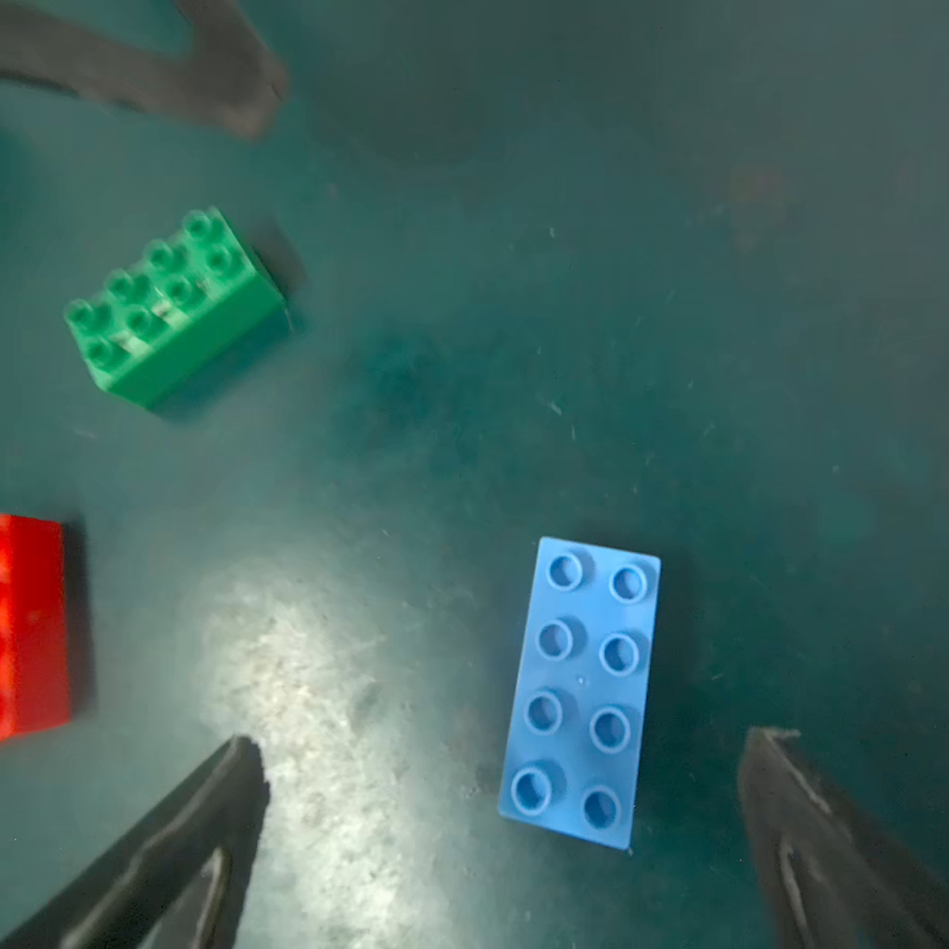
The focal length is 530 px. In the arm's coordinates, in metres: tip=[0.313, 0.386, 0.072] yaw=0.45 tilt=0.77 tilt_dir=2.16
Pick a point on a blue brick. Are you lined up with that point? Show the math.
Blue brick: pixel (582, 690)
Where the gripper would land, going straight down: (505, 736)
Error right in the picture: about 0.019 m
Error up in the picture: about 0.010 m
Picture right, in the arm's axes = (cos(yaw), sin(yaw)) = (cos(0.45), sin(0.45)) = (0.900, 0.435)
Picture up, in the arm's axes = (-sin(yaw), cos(yaw)) = (-0.435, 0.900)
Move = error right * picture right + error up * picture up = 0.019 * (0.900, 0.435) + 0.010 * (-0.435, 0.900) = (0.013, 0.017) m
Goal = tip + move = (0.313, 0.386) + (0.013, 0.017) = (0.326, 0.403) m
Distance to move = sqrt(0.013^2 + 0.017^2) = 0.021 m
Lined up (within 0.02 m)? 0.021 >= 0.02, so no
